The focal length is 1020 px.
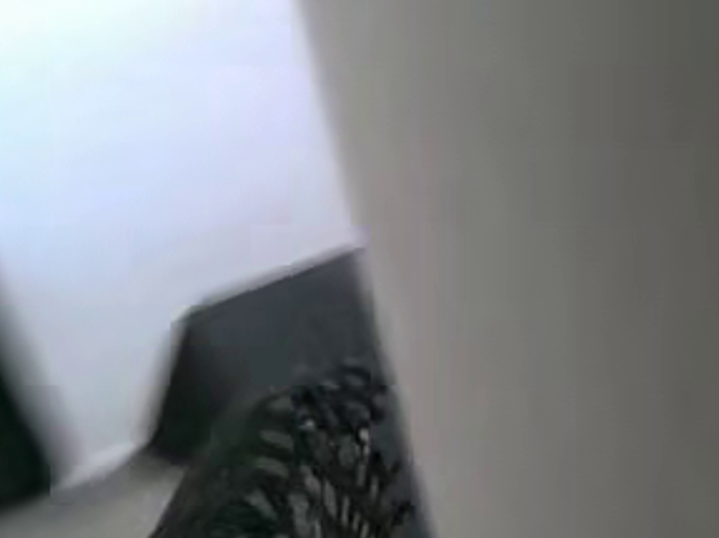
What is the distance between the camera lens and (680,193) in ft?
0.138

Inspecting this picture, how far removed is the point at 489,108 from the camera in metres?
0.045

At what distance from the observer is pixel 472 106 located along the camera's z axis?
0.149ft

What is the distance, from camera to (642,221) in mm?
43

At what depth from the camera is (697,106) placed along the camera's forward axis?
41 mm

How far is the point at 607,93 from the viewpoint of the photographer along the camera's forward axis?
4.2 centimetres

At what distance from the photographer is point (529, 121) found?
0.146 ft

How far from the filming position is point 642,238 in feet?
0.143
